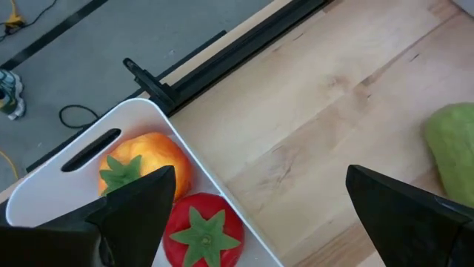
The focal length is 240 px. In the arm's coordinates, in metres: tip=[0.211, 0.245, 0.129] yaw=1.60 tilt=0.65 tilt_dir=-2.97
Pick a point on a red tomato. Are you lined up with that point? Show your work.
Red tomato: pixel (206, 202)
Spot straight below the gripper: (264, 194)
Error right in the image ≈ -0.044 m
Error up in the image ≈ -0.009 m
Image right, in the arm's axes = (cos(yaw), sin(yaw)) = (cos(1.60), sin(1.60)) = (-0.029, 1.000)
Image up, in the arm's axes = (-sin(yaw), cos(yaw)) = (-1.000, -0.029)
Move = error right × image right + error up × image up = -0.044 × (-0.029, 1.000) + (-0.009) × (-1.000, -0.029) = (0.010, -0.044) m
New position = tip + move = (0.211, 0.245) + (0.010, -0.044) = (0.221, 0.201) m
Length of the move = √(0.010² + (-0.044)²) = 0.045 m
Lined up (within 0.02 m)? 0.045 ≥ 0.02, so no
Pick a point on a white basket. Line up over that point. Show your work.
White basket: pixel (55, 191)
Spot straight below the gripper: (264, 194)
Error right in the image ≈ -0.174 m
Error up in the image ≈ 0.000 m
Image right, in the arm's axes = (cos(yaw), sin(yaw)) = (cos(1.60), sin(1.60)) = (-0.029, 1.000)
Image up, in the arm's axes = (-sin(yaw), cos(yaw)) = (-1.000, -0.029)
Move = error right × image right + error up × image up = -0.174 × (-0.029, 1.000) + 0.000 × (-1.000, -0.029) = (0.005, -0.174) m
New position = tip + move = (0.211, 0.245) + (0.005, -0.174) = (0.216, 0.071) m
Length of the move = √(0.005² + (-0.174)²) = 0.174 m
Lined up before the move (within 0.02 m)? 0.174 ≥ 0.02, so no
